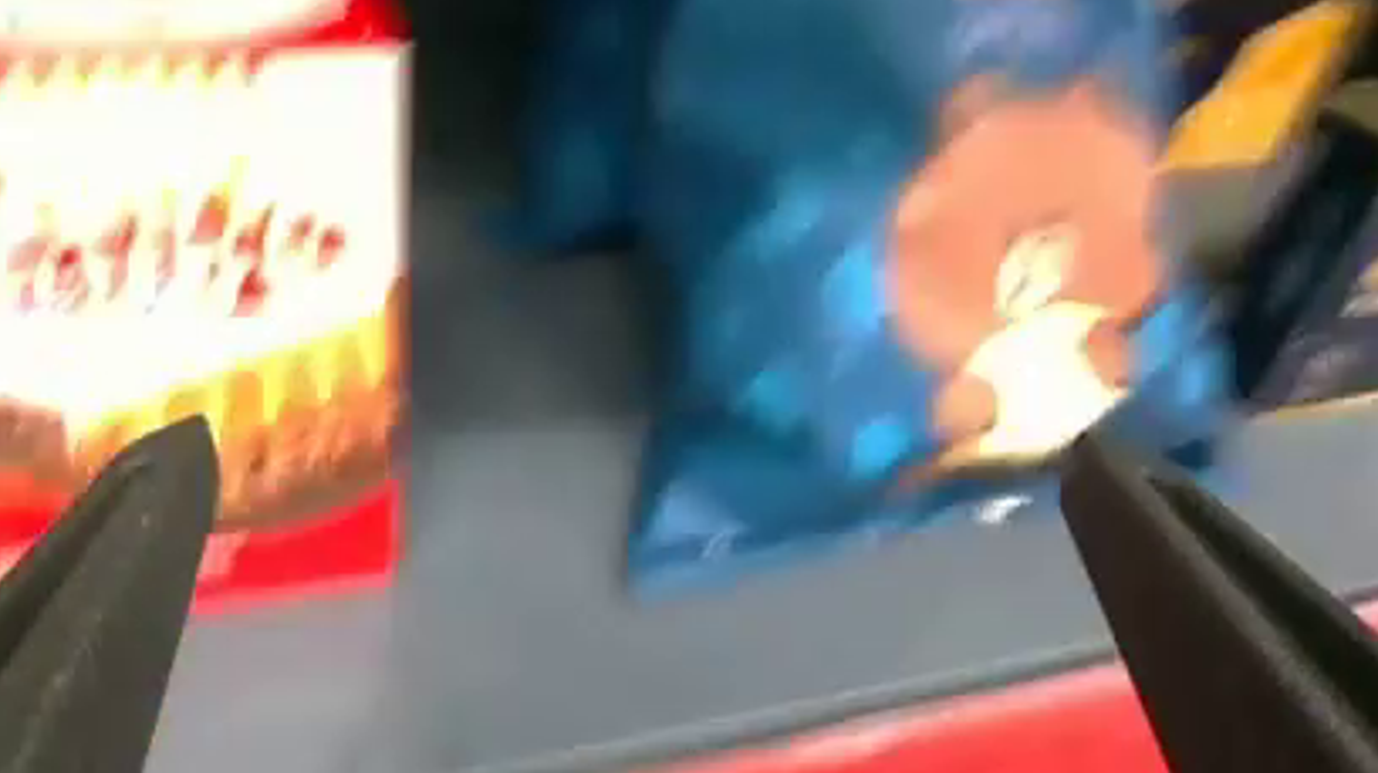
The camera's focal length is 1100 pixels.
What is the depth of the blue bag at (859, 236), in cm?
29.8
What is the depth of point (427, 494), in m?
0.326
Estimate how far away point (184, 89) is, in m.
0.212
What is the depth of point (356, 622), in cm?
28.7
